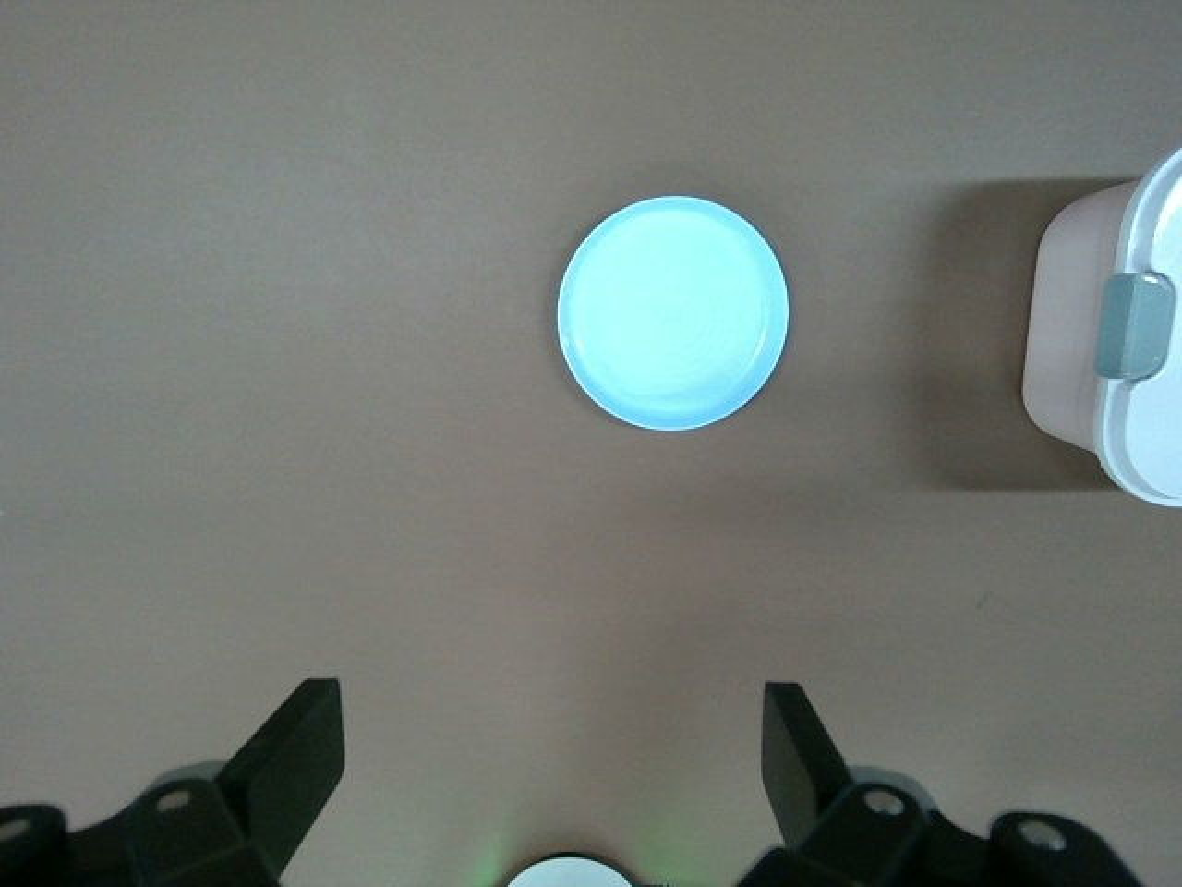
**Question:** how wide would u say the blue plate at column 673, row 315 is
A rough figure will do.
**Answer:** Around 19 cm

**Question:** depth from camera for the blue plate at column 673, row 315
A rough figure will do.
**Answer:** Around 59 cm

**Question:** Based on this photo, what's the distance between the blue plate at column 673, row 315 and the box at column 1116, row 342? A rough figure will do.
**Answer:** Around 30 cm

